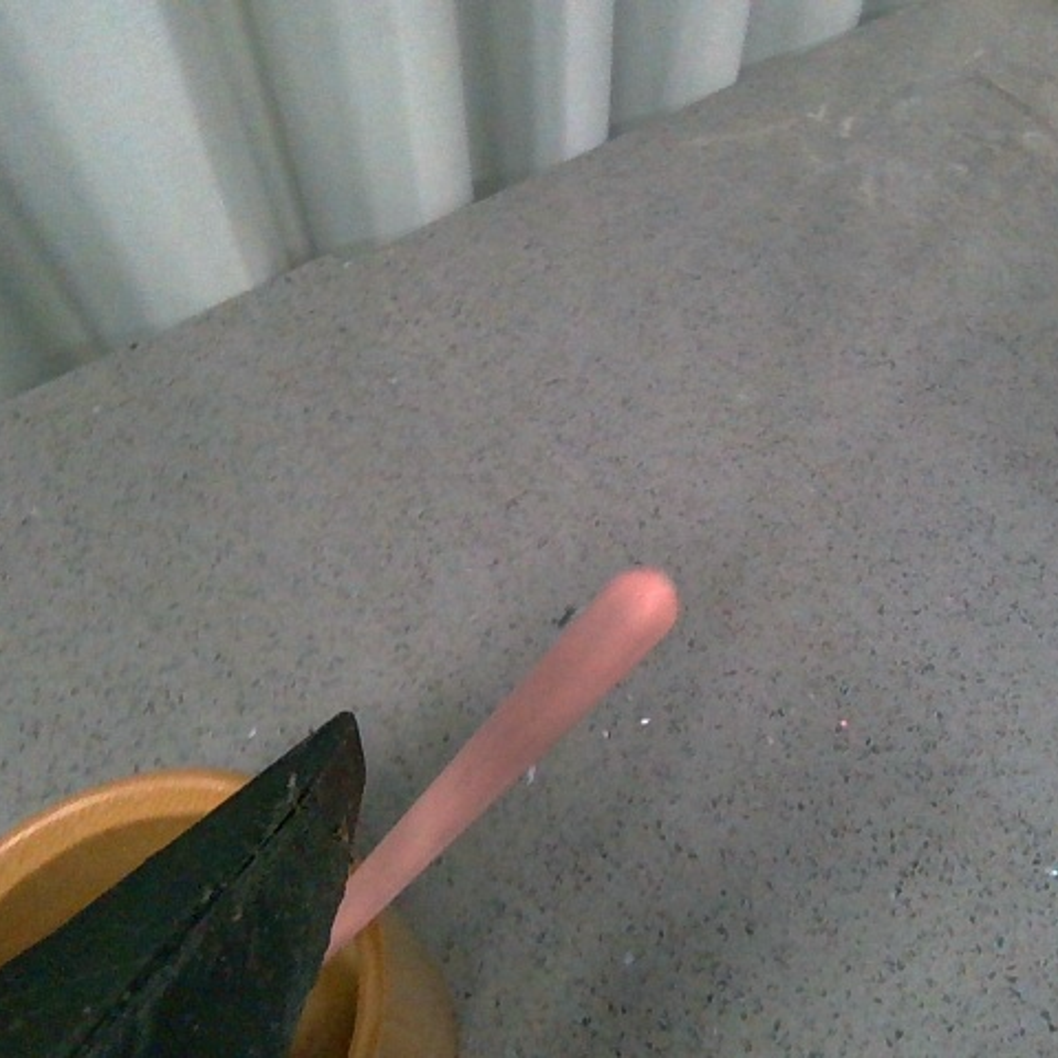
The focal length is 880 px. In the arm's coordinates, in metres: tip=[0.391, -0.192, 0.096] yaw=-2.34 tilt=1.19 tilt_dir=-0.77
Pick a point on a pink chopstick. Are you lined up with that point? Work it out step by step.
Pink chopstick: pixel (523, 739)
Going straight down, the gripper lands at: (641, 1033)
Offset right in the picture ≈ -0.021 m
Offset up in the picture ≈ 0.005 m
Picture right, in the arm's axes = (cos(yaw), sin(yaw)) = (cos(-2.34), sin(-2.34)) = (-0.696, -0.718)
Picture up, in the arm's axes = (-sin(yaw), cos(yaw)) = (0.718, -0.696)
Move = offset right × picture right + offset up × picture up = -0.021 × (-0.696, -0.718) + 0.005 × (0.718, -0.696) = (0.018, 0.012) m
Goal = tip + move = (0.391, -0.192) + (0.018, 0.012) = (0.409, -0.180) m
Length of the move = √(0.018² + 0.012²) = 0.022 m
Lined up (within 0.02 m)? 0.022 ≥ 0.02, so no
